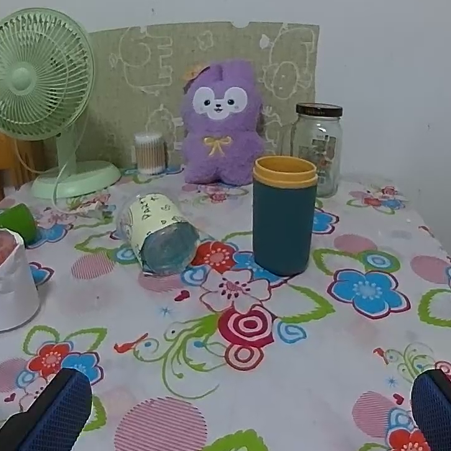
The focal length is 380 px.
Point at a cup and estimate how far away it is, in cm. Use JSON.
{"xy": [284, 195], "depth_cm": 33.8}
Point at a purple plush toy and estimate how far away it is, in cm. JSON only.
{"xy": [222, 106], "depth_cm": 58.7}
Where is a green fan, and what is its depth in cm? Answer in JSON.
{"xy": [35, 69], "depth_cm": 44.3}
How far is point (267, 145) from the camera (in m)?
0.695
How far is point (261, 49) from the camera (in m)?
0.610
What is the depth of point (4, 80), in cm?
44.1
